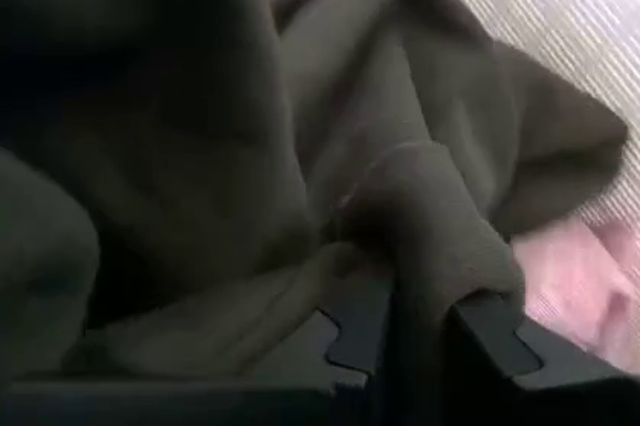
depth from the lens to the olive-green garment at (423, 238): 9.3 cm
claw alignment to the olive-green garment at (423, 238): right: 0.3 cm and up: 1.7 cm
